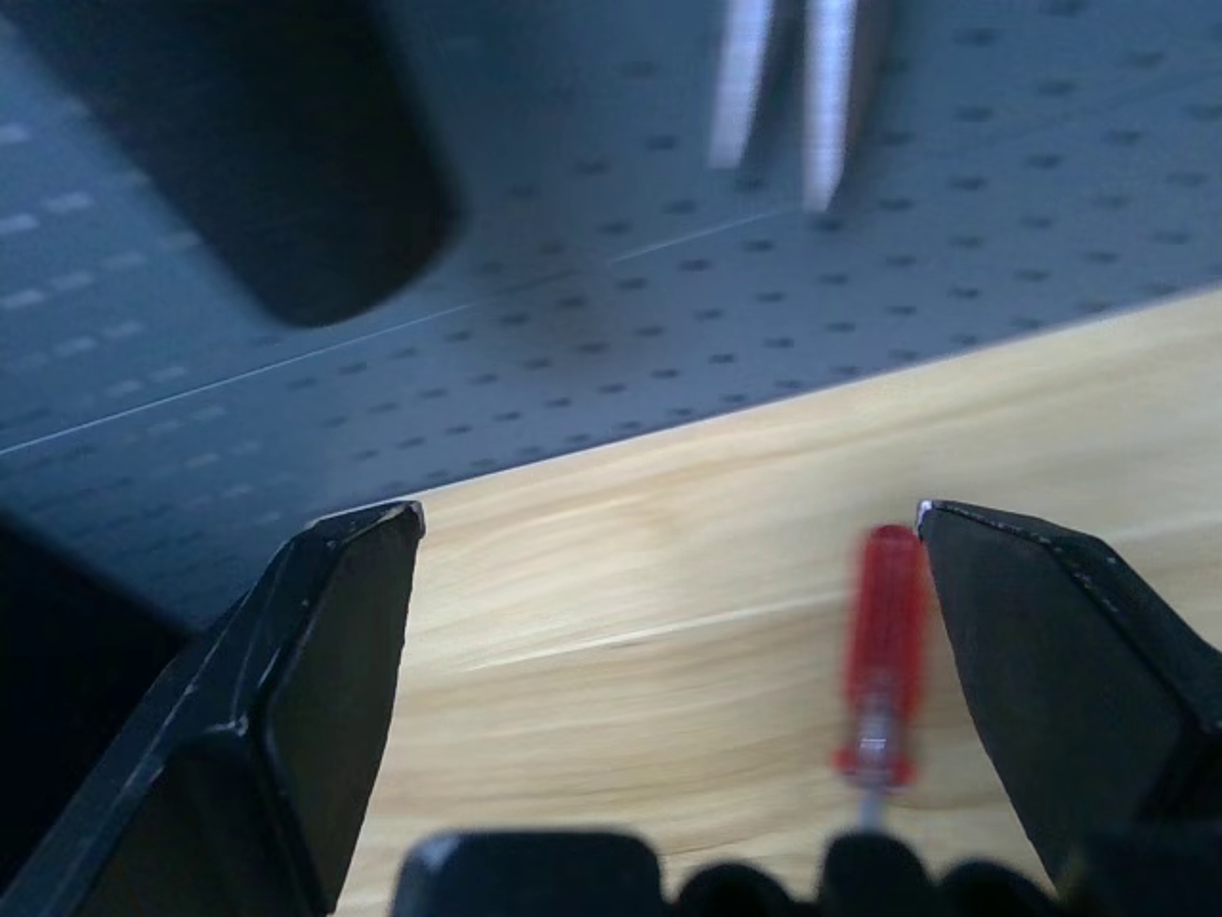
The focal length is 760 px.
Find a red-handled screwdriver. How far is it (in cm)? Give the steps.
Position in the image: (888, 625)
Endpoints: (846, 673), (921, 681)
Apparent span = sqrt((921 - 846)^2 + (681 - 673)^2) = 75 px
True span: about 2.3 cm
Depth = focal length * true span / apparent span = 760 * 2.3 / 75 = 23.3 cm
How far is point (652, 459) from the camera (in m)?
0.337
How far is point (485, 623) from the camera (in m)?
0.315
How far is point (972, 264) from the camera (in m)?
0.277
